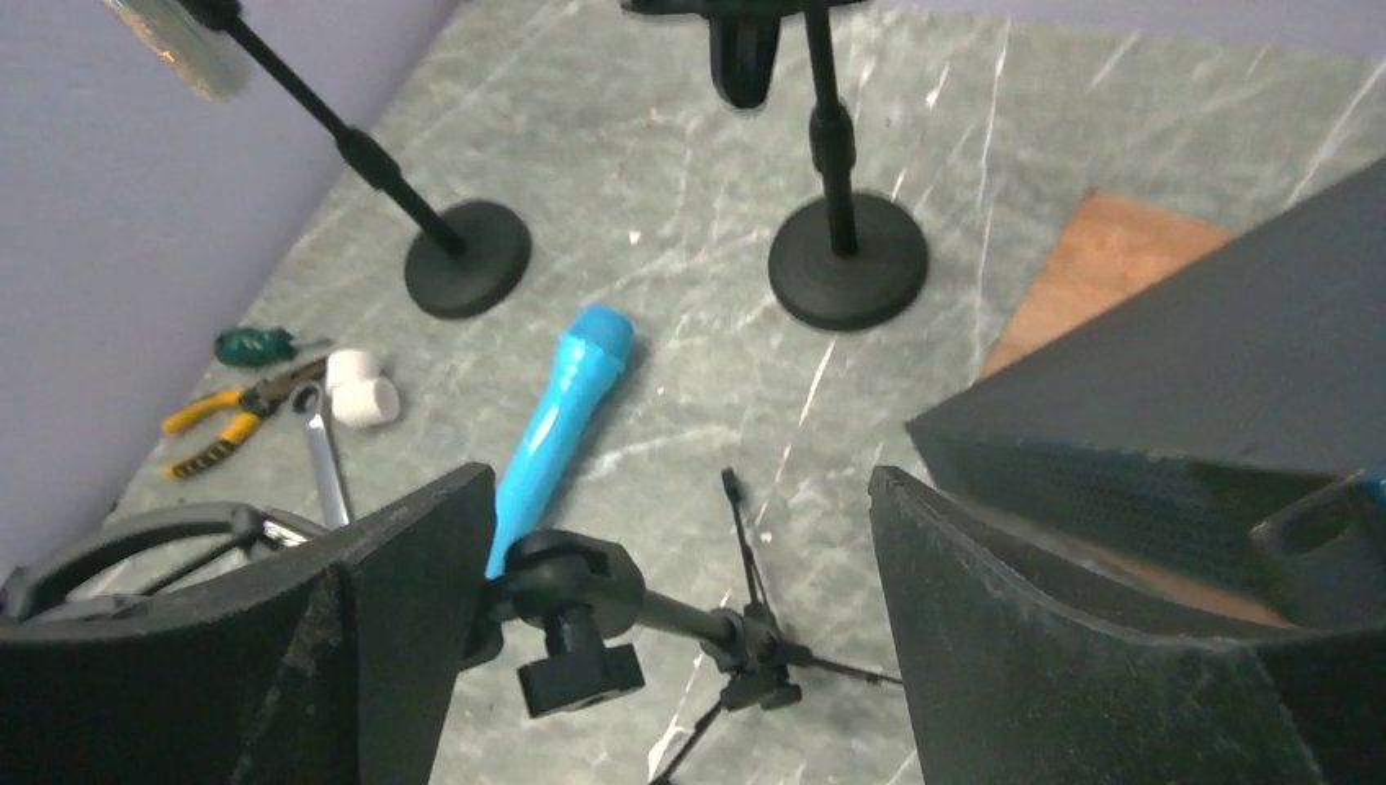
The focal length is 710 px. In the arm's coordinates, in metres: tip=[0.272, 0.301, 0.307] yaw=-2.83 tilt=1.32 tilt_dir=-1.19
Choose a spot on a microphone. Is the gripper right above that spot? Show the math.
Microphone: at (599, 339)
Where the gripper would land: (834, 632)
Offset right in the image ≈ -0.136 m
Offset up in the image ≈ 0.187 m
Image right, in the arm's axes = (cos(yaw), sin(yaw)) = (cos(-2.83), sin(-2.83)) = (-0.952, -0.307)
Image up, in the arm's axes = (-sin(yaw), cos(yaw)) = (0.307, -0.952)
Move = offset right · image right + offset up · image up = -0.136 · (-0.952, -0.307) + 0.187 · (0.307, -0.952) = (0.187, -0.136) m
Target = tip + move = (0.272, 0.301) + (0.187, -0.136) = (0.459, 0.165) m
Length of the move = √(0.187² + (-0.136)²) = 0.231 m
Lined up (within 0.02 m)? 0.231 ≥ 0.02, so no
